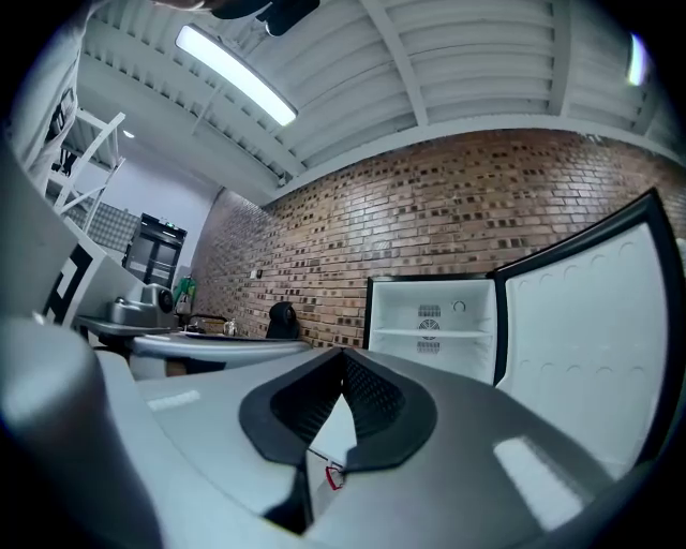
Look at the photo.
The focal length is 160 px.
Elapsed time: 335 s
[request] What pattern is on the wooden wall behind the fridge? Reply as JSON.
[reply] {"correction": "The wall is brick, not wood", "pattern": "rows of bricks"}
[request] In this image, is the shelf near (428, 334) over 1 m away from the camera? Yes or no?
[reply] no
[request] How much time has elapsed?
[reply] The elapsed time is 335 s.
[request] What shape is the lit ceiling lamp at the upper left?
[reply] It is a long, narrow bar with rounded ends.
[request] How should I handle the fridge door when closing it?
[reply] Push it gently until sealed.
